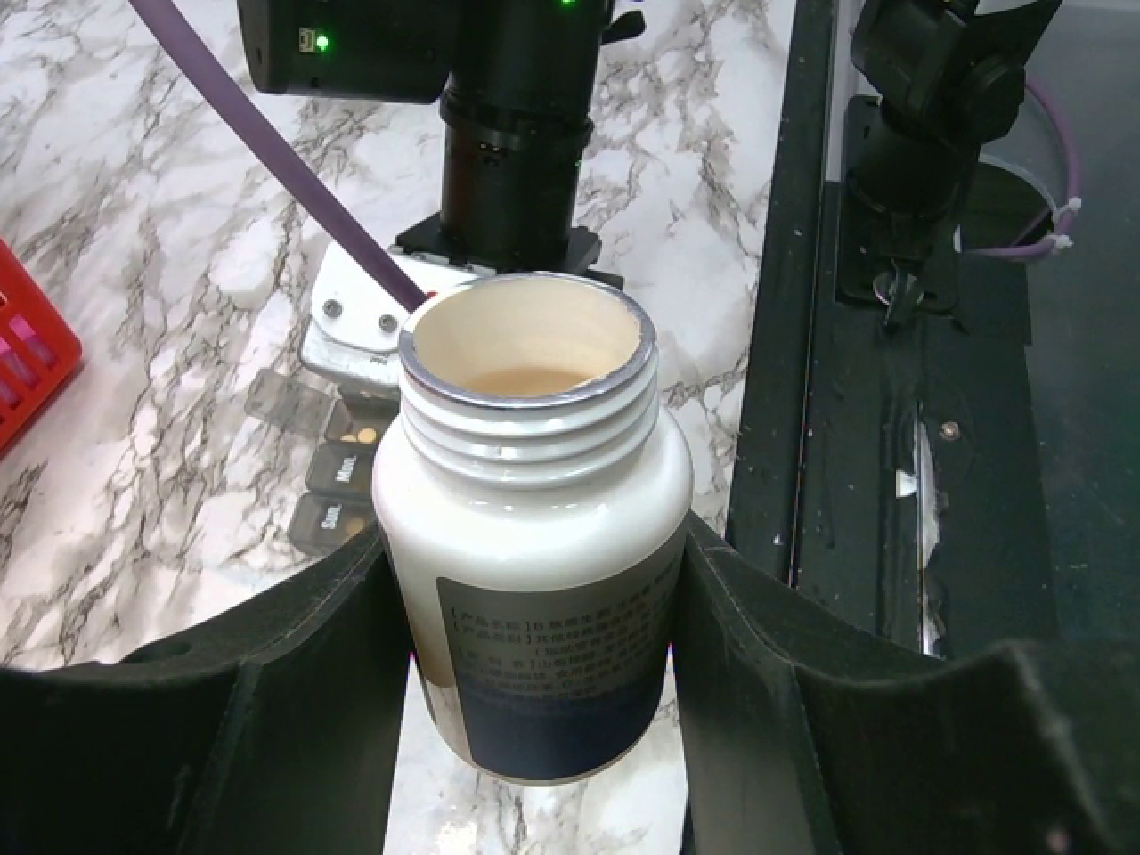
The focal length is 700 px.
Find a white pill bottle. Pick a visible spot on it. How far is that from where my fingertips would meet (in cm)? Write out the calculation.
Where the fingertips would meet: pixel (544, 524), depth ≈ 14.9 cm
White pill bottle: pixel (531, 480), depth ≈ 8.8 cm
Ahead = object depth - fingertip depth = 8.8 - 14.9 = -6.1 cm
Right of the fingertips ≈ 0.1 cm
Down from the fingertips ≈ -1.3 cm
Total distance = sqrt(ahead^2 + right^2 + down^2) = sqrt((-6.1)^2 + 0.1^2 + (-1.3)^2) = 6.2 cm
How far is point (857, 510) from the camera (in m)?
0.36
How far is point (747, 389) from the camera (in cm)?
40.5
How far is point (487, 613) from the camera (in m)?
0.10
